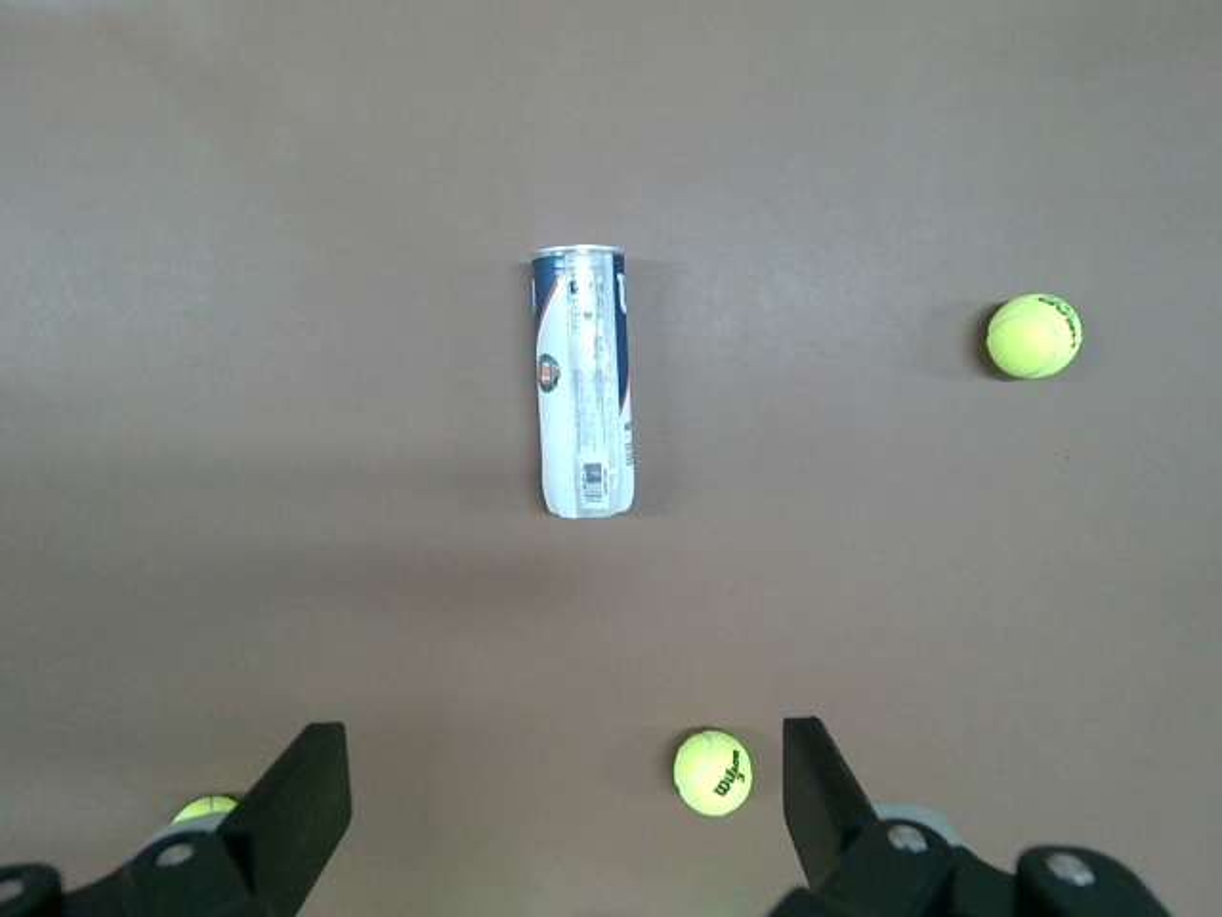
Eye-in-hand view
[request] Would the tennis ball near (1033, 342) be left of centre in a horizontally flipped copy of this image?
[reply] yes
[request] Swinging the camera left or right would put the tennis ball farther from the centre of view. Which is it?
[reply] left
